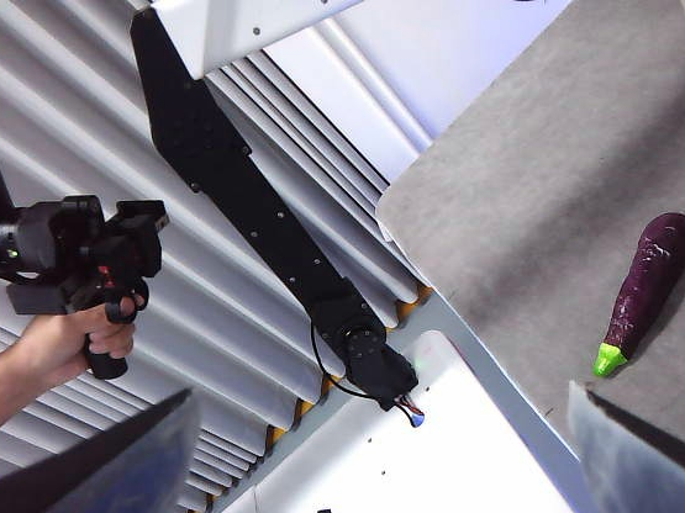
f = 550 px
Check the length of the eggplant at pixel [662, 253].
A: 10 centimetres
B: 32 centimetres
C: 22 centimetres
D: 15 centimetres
D
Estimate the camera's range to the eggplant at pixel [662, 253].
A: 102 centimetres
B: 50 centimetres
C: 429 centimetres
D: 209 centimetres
B
